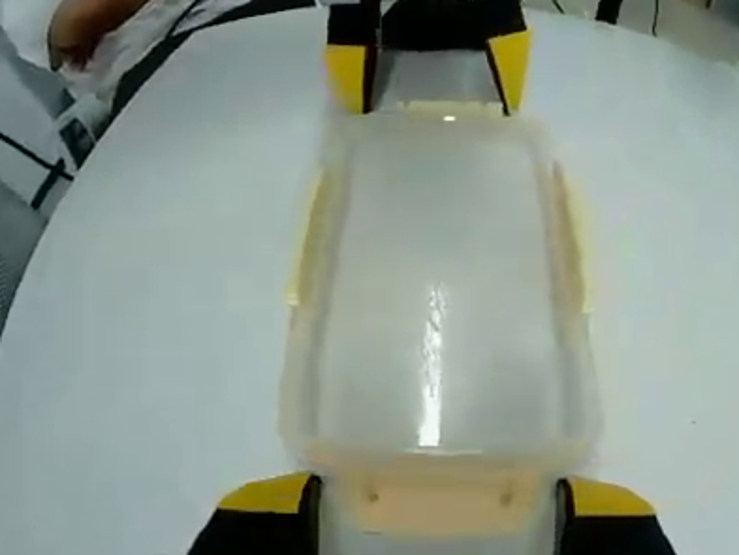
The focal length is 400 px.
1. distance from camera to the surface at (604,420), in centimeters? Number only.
12.1
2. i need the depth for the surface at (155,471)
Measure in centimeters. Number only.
13.2
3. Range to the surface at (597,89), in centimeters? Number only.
22.2
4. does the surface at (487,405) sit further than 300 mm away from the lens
No
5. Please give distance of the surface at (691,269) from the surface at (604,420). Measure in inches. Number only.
3.7
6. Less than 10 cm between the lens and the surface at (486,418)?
No
